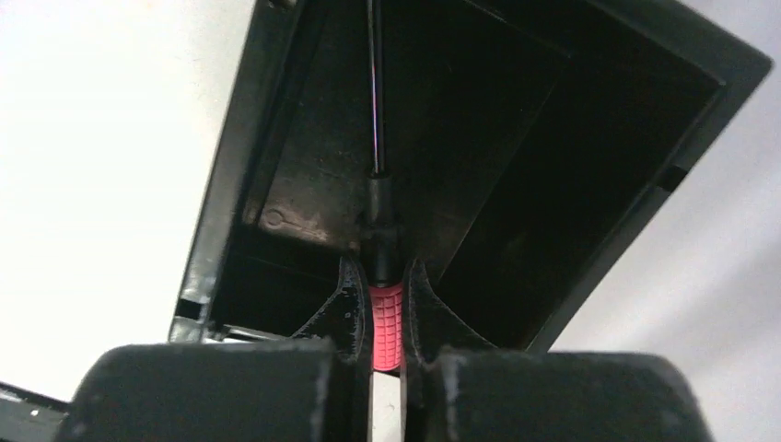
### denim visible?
No

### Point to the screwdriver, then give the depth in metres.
[382, 231], 0.12 m

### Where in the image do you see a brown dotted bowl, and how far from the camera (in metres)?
This image doesn't seem to have a brown dotted bowl in it.

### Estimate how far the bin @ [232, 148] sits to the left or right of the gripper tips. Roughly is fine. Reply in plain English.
Approximately 0.04 m left.

